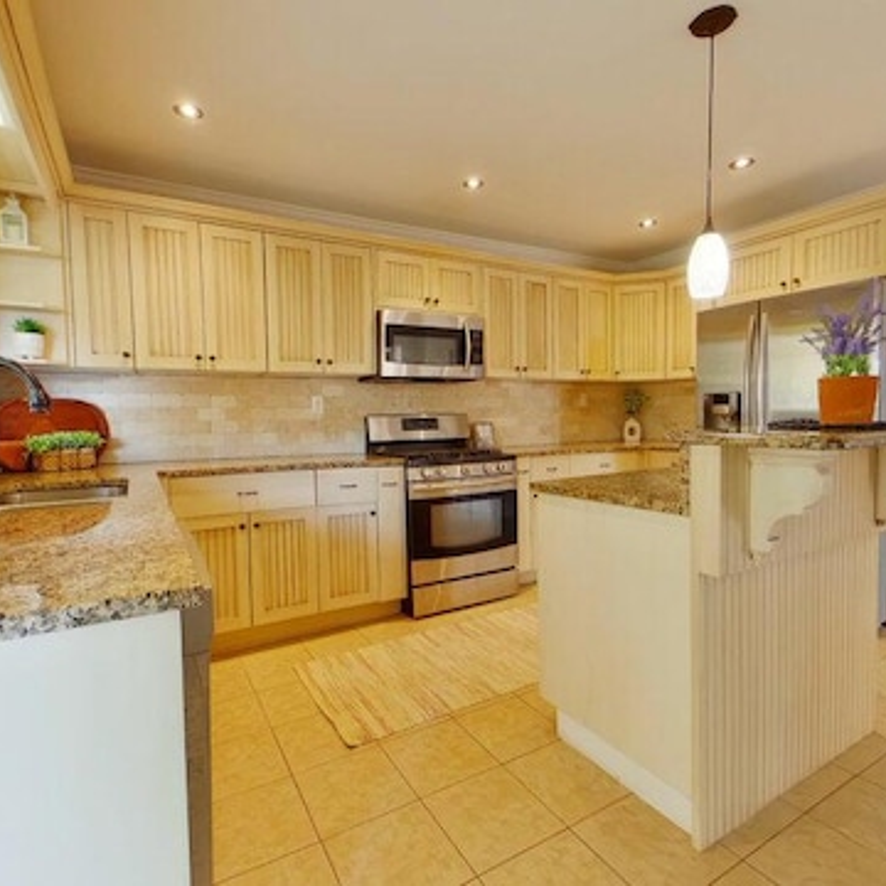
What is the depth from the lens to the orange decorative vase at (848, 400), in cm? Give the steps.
Edges: (817, 400), (877, 400)
True size across the line of sight ≈ 16.4 cm
Apparent size = 877 − 817 = 60 px
Focal length ≈ 540 px
Distance from the camera = focal length × true size ÷ apparent size = 540 × 16.4 ÷ 60 = 147.6 cm
